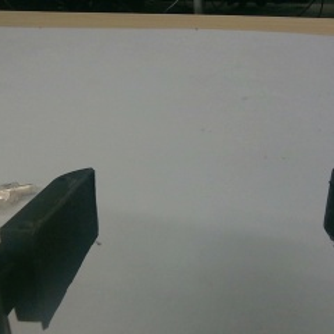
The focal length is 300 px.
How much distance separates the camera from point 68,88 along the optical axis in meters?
0.285

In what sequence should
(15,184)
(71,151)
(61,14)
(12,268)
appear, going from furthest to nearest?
(61,14), (71,151), (15,184), (12,268)

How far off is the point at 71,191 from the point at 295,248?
0.130 metres

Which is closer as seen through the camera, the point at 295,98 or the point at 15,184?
the point at 15,184

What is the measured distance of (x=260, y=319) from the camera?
0.141m

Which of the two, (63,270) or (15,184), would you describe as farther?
(15,184)

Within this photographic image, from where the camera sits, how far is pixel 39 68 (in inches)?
12.42

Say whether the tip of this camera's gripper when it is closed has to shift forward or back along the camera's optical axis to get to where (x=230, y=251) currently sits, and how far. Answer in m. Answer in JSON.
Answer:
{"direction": "forward", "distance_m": 0.053}

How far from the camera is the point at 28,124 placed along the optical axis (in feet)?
0.840

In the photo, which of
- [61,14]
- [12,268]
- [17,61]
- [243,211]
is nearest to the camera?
[12,268]

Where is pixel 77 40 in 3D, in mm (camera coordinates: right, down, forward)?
(-102, -143, 349)

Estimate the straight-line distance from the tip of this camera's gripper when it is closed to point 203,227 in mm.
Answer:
71

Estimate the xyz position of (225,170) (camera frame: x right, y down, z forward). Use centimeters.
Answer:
(4.0, 0.2, 20.2)

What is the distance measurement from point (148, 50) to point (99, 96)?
85 mm

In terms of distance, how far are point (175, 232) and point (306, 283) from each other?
0.074 m

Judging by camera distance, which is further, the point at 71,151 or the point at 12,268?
the point at 71,151

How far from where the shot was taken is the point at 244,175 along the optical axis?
0.197m

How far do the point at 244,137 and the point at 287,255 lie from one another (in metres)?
0.093

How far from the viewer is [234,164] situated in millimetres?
205

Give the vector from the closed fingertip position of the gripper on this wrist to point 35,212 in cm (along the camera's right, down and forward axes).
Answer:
(-4.6, 0.4, -3.9)

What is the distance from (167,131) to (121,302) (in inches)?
4.97

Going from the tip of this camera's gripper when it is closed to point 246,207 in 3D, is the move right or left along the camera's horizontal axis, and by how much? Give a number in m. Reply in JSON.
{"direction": "right", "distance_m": 0.034}

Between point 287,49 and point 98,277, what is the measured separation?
0.268 meters

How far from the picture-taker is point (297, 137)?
21.5 cm

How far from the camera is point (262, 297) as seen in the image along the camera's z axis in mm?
147

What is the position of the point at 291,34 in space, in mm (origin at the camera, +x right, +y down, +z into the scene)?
(132, -141, 312)

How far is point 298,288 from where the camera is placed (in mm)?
148
